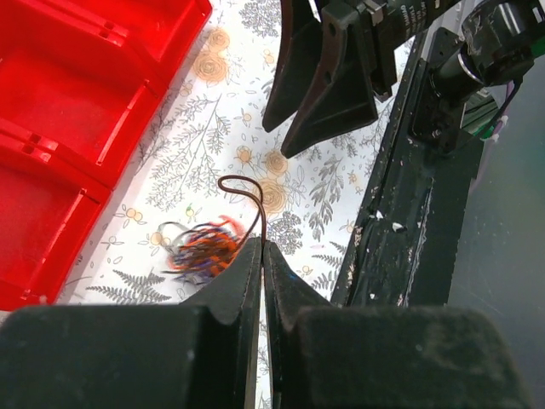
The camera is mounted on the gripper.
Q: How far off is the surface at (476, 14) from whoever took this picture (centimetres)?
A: 36.7
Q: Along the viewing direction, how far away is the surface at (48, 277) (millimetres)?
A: 272
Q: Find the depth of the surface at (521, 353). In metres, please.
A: 0.409
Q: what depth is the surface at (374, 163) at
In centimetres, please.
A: 42.2
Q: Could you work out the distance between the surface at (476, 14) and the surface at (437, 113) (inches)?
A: 4.9
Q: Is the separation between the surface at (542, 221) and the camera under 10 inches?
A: No.
